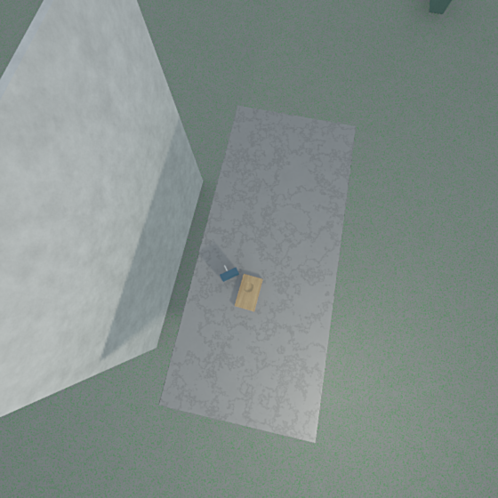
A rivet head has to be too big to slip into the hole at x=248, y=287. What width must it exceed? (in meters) Roughly 0.035 m.
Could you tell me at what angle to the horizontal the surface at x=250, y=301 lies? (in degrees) Roughly 0°.
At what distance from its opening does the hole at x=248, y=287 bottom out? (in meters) Roughly 0.005 m.
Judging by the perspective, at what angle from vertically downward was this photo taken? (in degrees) Roughly 13°.
